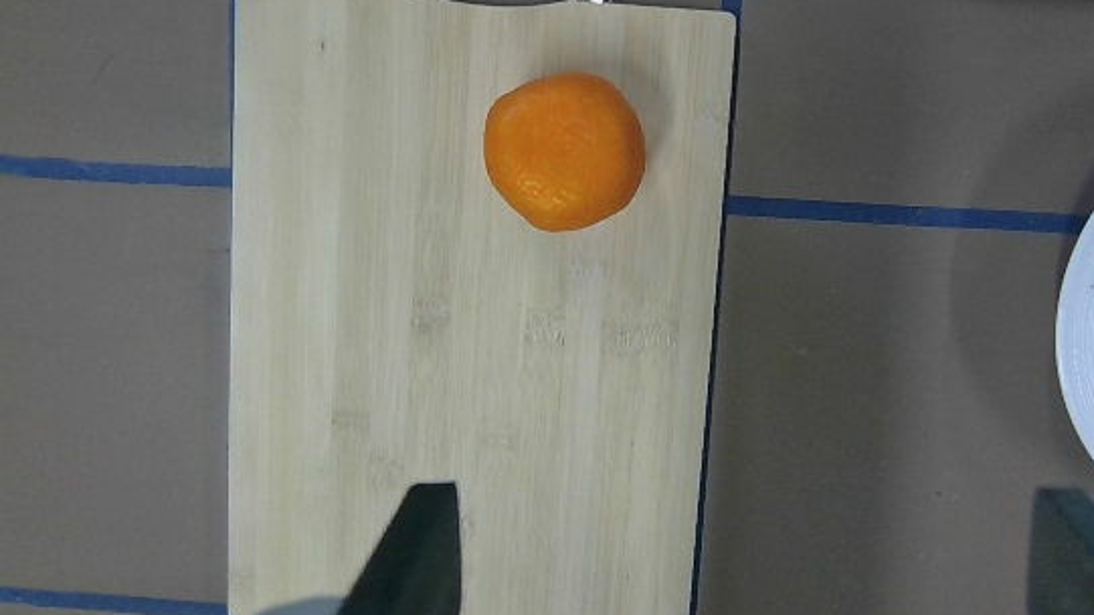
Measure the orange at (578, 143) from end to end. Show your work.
Physical span ≈ 7.2 cm
Opposite edges: (496, 185), (638, 114)
Span in pixels = sqrt((638 - 496)^2 + (185 - 114)^2) = 159 px
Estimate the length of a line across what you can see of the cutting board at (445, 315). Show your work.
Physical span ≈ 24.5 cm
Opposite edges: (230, 300), (712, 335)
Span in pixels = sqrt((712 - 230)^2 + (335 - 300)^2) = 483 px
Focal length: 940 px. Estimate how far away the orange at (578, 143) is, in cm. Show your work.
Distance = focal length * physical span / span in pixels = 940 * 7.2 / 159 = 42.6 cm
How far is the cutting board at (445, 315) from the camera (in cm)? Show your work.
Distance = focal length * physical span / span in pixels = 940 * 24.5 / 483 = 47.7 cm
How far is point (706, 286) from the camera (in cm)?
46.8
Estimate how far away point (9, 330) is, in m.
0.489
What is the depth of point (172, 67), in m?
0.468
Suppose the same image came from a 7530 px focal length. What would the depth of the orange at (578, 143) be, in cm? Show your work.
Distance = focal length * physical span / span in pixels = 7530 * 7.2 / 159 = 341.0 cm
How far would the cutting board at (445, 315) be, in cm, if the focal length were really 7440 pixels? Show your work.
Distance = focal length * physical span / span in pixels = 7440 * 24.5 / 483 = 377.4 cm
